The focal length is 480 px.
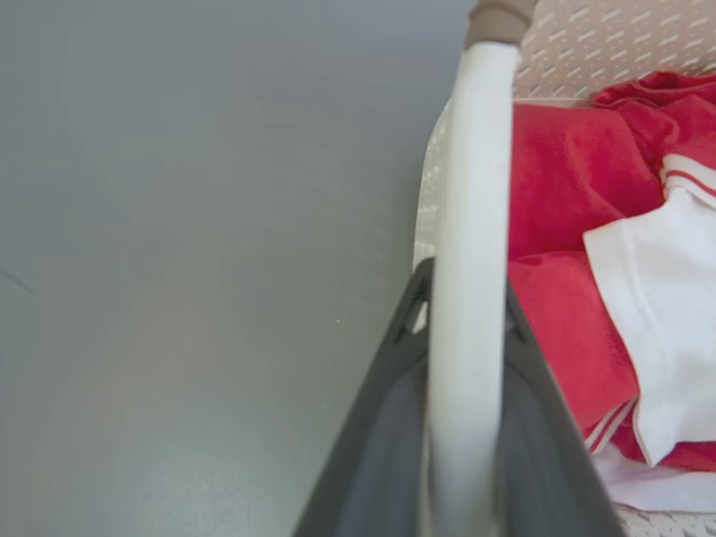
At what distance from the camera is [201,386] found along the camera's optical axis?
8.85 inches

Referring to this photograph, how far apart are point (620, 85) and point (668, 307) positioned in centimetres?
9.1

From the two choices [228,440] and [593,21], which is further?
[228,440]

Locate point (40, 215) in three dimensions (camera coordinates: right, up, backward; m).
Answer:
(-0.124, 0.021, -0.208)

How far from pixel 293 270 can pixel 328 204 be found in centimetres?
3.4

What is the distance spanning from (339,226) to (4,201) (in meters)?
0.131

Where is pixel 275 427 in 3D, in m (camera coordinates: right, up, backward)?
(-0.037, -0.073, -0.232)

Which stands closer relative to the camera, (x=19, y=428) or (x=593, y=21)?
(x=593, y=21)

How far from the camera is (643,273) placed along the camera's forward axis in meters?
0.150

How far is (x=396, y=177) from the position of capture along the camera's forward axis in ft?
0.737

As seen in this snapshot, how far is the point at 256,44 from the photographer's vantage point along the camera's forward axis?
21.1cm

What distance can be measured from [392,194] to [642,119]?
11.2 cm

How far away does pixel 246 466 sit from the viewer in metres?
0.232

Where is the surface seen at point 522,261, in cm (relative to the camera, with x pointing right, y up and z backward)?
(5.9, 0.2, -16.4)

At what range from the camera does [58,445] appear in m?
0.219

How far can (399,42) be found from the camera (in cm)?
21.9

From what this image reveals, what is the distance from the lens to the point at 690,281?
0.149 m

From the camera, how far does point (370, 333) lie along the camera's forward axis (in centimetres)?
23.1

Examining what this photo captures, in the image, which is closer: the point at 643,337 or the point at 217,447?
the point at 643,337

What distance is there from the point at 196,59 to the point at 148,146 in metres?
0.041

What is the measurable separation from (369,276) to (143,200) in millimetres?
100
